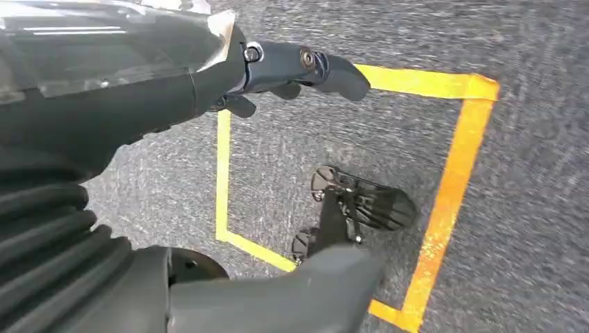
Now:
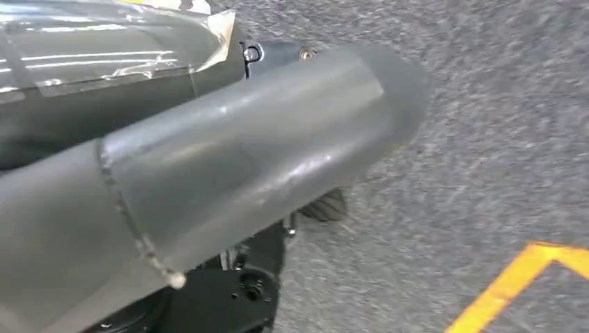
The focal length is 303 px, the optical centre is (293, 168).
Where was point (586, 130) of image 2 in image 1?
out of view
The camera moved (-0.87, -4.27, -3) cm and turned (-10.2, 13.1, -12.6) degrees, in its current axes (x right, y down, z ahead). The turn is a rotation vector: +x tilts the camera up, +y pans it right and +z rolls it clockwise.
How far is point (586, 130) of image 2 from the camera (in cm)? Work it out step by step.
In image 1: out of view, so can't triangulate
Depth ≈ 35.2 cm
